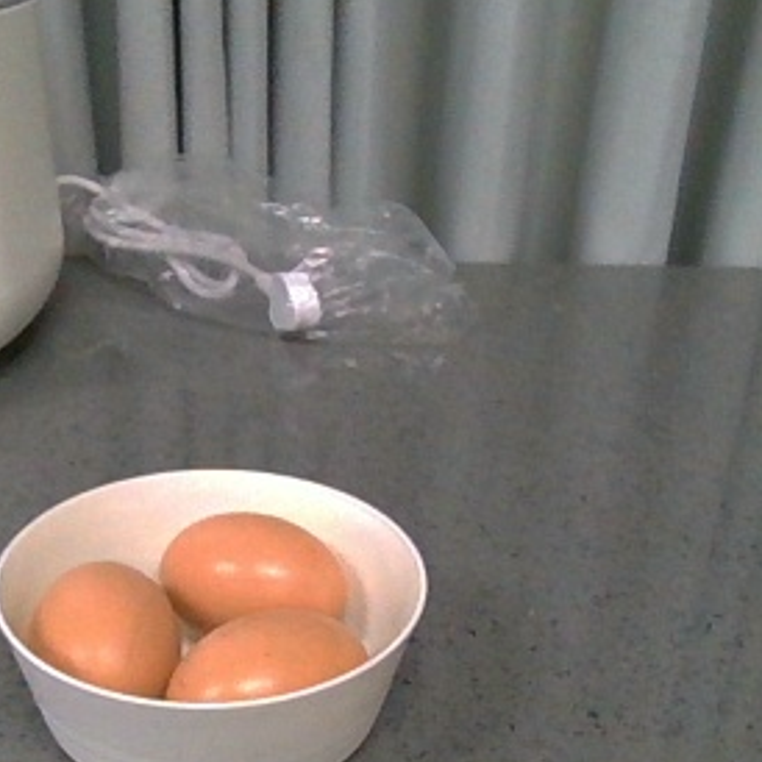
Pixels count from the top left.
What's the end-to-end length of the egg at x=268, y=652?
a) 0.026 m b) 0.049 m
b) 0.049 m

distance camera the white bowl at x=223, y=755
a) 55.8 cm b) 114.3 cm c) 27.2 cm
c) 27.2 cm

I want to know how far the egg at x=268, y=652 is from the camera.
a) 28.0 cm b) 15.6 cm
a) 28.0 cm

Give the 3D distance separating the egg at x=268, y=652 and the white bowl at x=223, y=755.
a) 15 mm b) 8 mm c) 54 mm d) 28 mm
d) 28 mm

